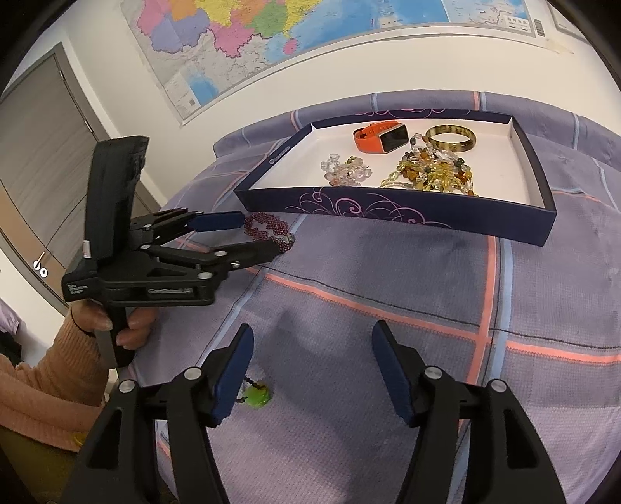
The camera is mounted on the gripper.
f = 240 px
Input: Need to know the nearer one: point (195, 205) or point (112, 329).
Output: Point (112, 329), by the look of it.
Input: What is the Euclidean distance between point (195, 205) and point (254, 128)?
Output: approx 252 mm
Input: What's the distance to point (375, 302) from the camera position?
Output: 136 mm or so.
Input: camera to point (316, 246) longer than camera to point (157, 403)?
Output: Yes.
Input: Would you say point (375, 411) or point (254, 128) is farther from the camera?
Output: Point (254, 128) lies farther out.
Input: Point (375, 411) from point (157, 403), distance?
Output: About 94 mm.
